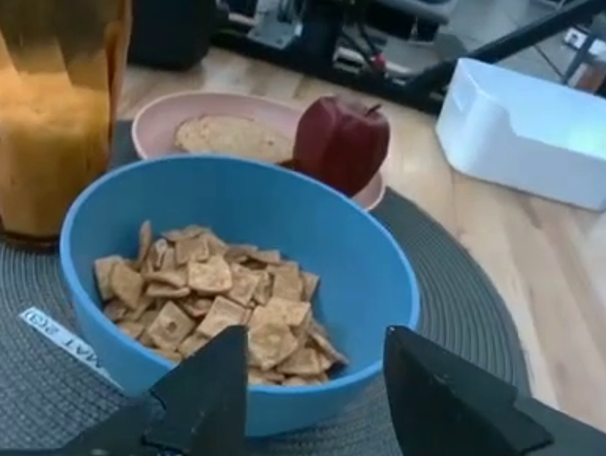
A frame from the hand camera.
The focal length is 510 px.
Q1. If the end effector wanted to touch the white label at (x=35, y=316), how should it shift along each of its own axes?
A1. 5.0 inches to the left, 2.2 inches down, 5.0 inches forward

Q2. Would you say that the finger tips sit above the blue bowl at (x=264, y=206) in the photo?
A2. no

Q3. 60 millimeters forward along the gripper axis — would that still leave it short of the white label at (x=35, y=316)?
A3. yes

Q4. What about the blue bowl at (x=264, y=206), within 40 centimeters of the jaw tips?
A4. yes

